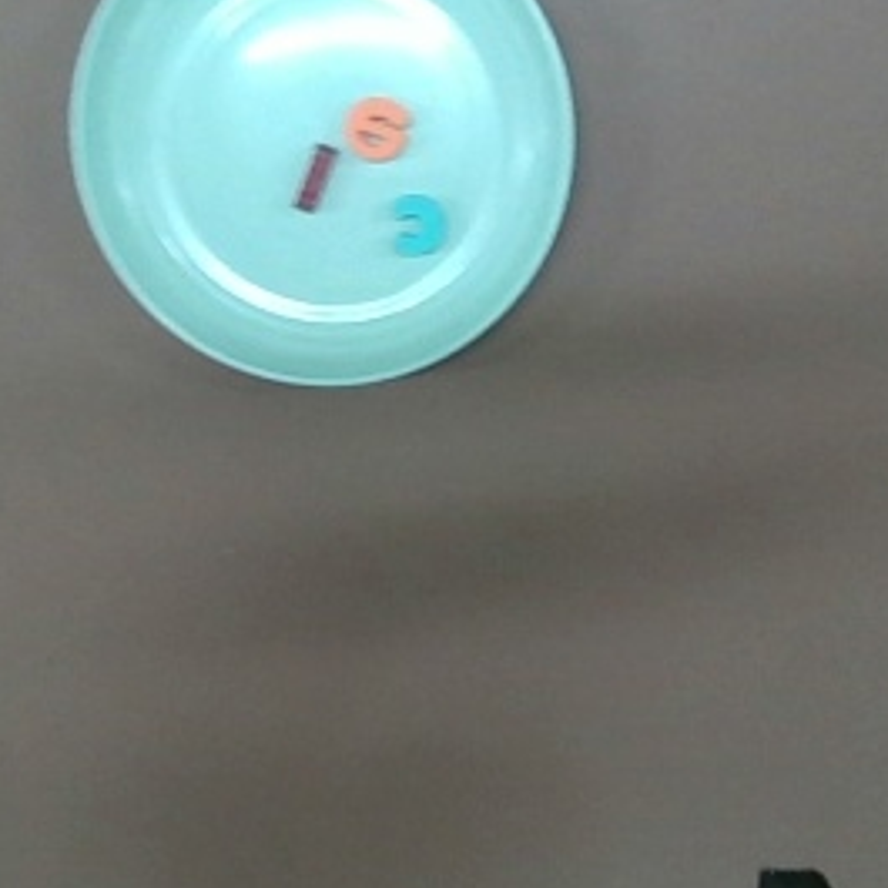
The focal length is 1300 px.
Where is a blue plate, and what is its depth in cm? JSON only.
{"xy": [320, 98], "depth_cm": 52.5}
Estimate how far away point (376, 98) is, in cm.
52.4
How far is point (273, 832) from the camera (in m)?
0.61
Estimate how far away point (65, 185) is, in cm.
54.3
